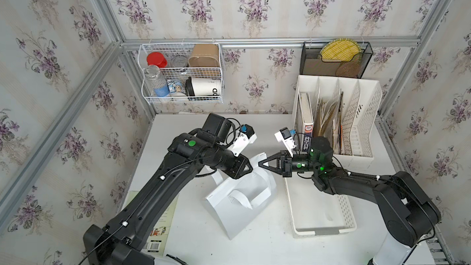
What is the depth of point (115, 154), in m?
0.958
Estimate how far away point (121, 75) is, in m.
1.013
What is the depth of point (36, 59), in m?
0.625
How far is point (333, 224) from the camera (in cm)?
87.4
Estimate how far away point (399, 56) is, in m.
1.035
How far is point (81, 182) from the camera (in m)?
0.785
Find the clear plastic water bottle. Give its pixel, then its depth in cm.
(157, 84), 92.7 cm
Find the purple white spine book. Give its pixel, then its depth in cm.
(305, 106), 90.8 cm
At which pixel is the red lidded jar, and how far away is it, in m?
(153, 58), 0.928 m
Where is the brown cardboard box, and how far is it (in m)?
(204, 55), 0.889 m
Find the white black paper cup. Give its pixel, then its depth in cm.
(202, 86), 94.1 cm
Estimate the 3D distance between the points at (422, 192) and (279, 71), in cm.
76.6
